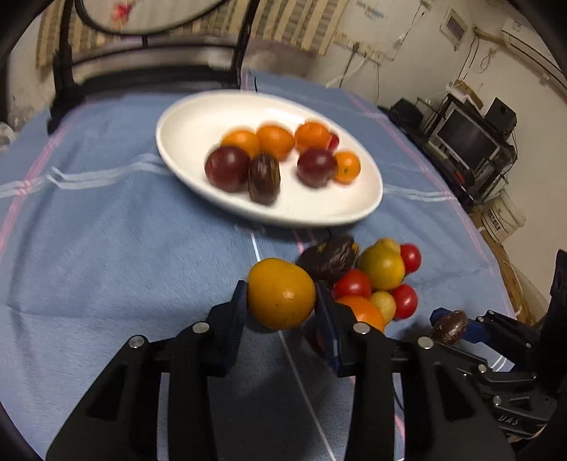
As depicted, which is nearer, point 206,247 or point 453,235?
point 206,247

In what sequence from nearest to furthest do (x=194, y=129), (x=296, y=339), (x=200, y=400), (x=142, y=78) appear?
(x=200, y=400) < (x=296, y=339) < (x=194, y=129) < (x=142, y=78)

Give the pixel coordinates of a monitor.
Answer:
(464, 138)

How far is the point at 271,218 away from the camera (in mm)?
142

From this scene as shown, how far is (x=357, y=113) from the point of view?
47.4 centimetres

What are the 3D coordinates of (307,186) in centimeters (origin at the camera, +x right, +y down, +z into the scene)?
(2.7, -4.8, 22.1)

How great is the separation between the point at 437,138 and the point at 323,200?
1.528 meters

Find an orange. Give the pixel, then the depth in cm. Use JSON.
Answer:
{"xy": [282, 296], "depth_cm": 10.2}

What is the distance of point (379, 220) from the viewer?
22.8 centimetres

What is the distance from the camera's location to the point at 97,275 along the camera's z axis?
0.109 m

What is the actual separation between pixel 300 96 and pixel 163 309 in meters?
0.498

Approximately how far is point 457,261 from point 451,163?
40.72 inches

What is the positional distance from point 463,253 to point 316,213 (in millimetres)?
260

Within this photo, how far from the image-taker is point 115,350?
0.088 m

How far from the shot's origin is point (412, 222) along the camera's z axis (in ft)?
0.824

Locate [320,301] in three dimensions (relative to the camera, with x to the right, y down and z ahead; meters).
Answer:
(0.019, 0.033, 0.102)

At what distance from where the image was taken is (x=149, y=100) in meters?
0.266

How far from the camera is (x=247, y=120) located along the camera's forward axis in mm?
270

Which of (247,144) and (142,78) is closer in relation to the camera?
(247,144)
